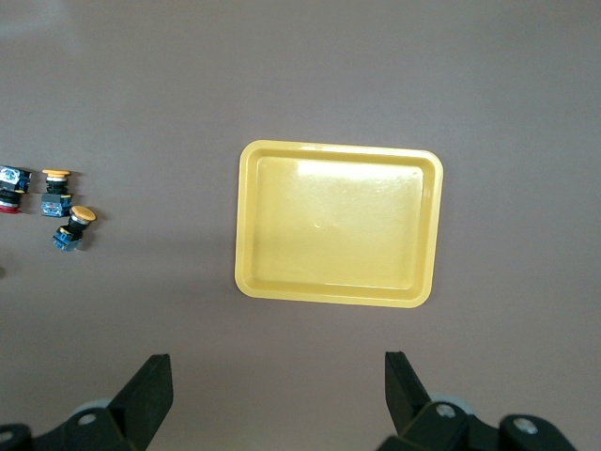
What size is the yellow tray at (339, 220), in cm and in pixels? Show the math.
Actual size ≈ 33.2 cm
Edge pixels: (237, 217), (437, 230)
Size in the image = sqrt((437 - 237)^2 + (230 - 217)^2) = 200 px
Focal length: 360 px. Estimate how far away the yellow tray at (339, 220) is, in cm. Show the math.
Depth = focal length * actual size / size in the image = 360 * 33.2 / 200 = 59.8 cm
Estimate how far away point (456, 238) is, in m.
0.63
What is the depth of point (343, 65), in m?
0.60
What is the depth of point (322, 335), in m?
0.65
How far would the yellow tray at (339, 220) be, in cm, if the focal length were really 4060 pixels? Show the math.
Depth = focal length * actual size / size in the image = 4060 * 33.2 / 200 = 674.0 cm
